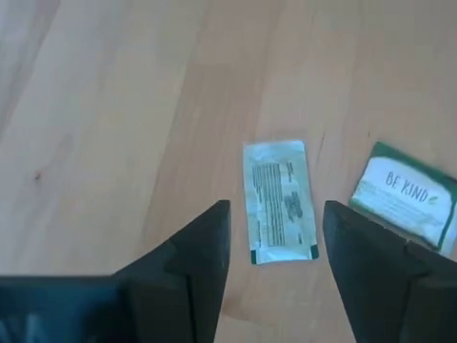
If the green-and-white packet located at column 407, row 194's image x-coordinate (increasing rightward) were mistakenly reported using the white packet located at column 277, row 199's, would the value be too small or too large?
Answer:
too small
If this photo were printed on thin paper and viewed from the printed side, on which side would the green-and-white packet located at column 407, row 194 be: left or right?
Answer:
right
